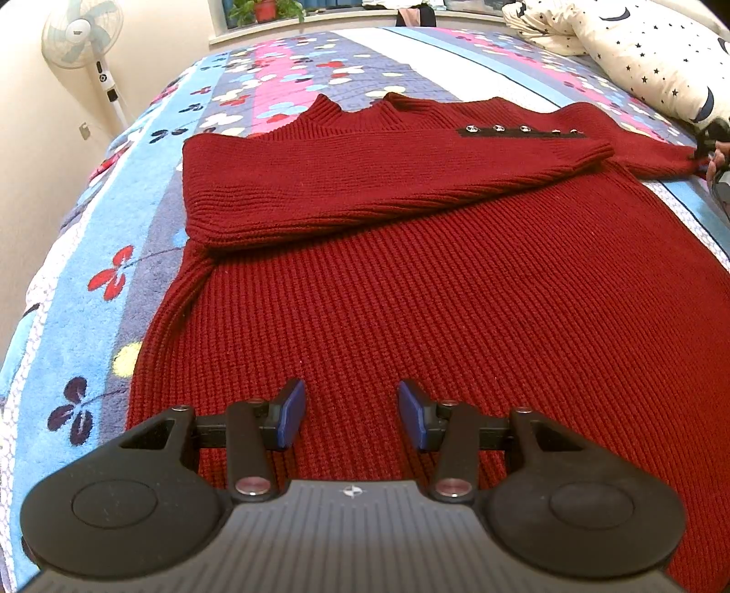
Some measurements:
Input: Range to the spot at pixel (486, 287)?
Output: 20.0 cm.
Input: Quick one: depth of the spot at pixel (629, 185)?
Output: 26.7 cm.
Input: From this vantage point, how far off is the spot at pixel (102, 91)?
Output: 117.1 cm.
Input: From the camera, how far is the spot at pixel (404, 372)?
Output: 17.0 cm.
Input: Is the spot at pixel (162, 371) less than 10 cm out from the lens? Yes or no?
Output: No.
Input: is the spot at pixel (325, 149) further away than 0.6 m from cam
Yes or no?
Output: No.
